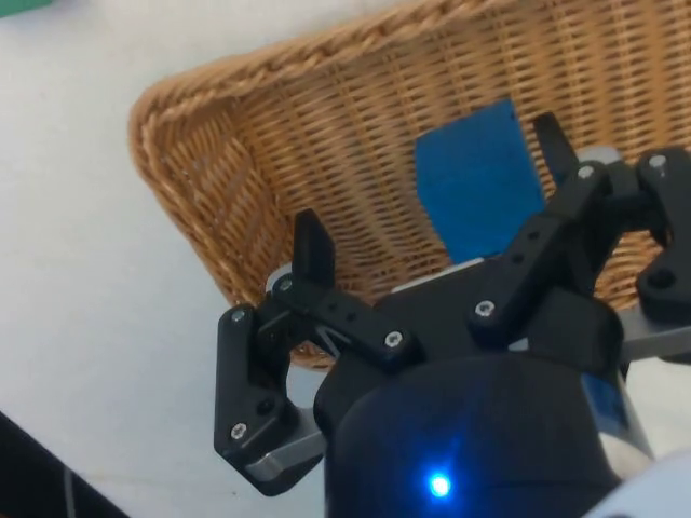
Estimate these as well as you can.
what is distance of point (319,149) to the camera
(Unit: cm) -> 34.3 cm.
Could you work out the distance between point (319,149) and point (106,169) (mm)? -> Around 128 mm, point to point.
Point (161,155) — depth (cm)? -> That's 29.3 cm.
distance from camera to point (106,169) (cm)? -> 37.8 cm, roughly.
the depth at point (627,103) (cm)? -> 31.5 cm from the camera.
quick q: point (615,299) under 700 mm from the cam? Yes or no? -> yes
